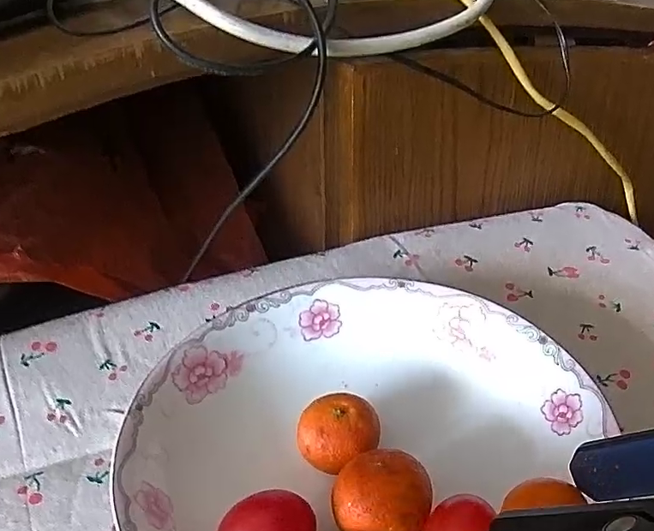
the spot at (218,480) distance to camera - 22.7 cm
sensor-to-spot at (278,251) distance - 45.8 cm
farther target (the spot at (15,420), the spot at (501,35)) - The spot at (501,35)
camera depth of the spot at (513,318) - 26.4 cm
the spot at (560,472) z-depth - 22.1 cm
the spot at (560,472) to the spot at (51,381) dist - 22.3 cm
